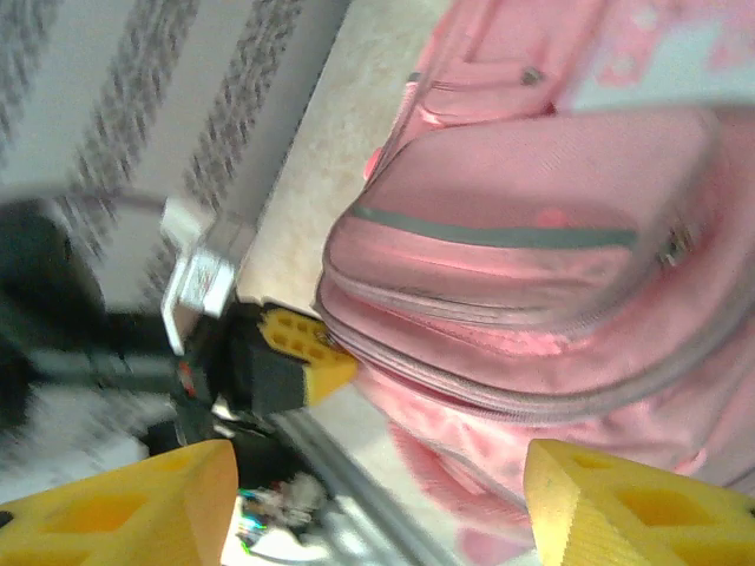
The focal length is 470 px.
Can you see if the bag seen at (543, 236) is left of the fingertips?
No.

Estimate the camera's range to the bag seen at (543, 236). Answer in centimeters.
22.5 cm.

